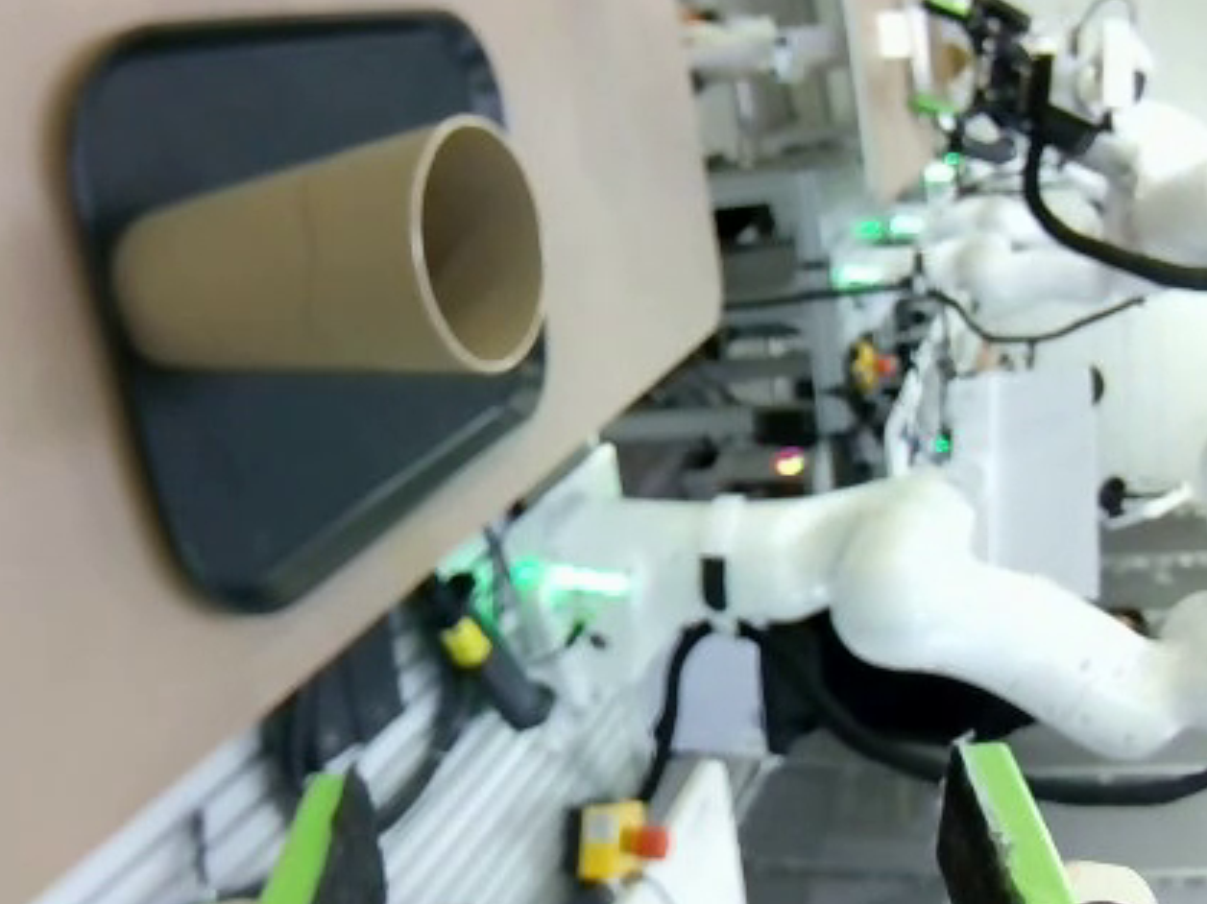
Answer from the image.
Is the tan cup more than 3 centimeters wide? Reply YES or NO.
YES
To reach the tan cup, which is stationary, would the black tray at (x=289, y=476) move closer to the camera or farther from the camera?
Closer
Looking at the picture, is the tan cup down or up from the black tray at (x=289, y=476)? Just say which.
Up
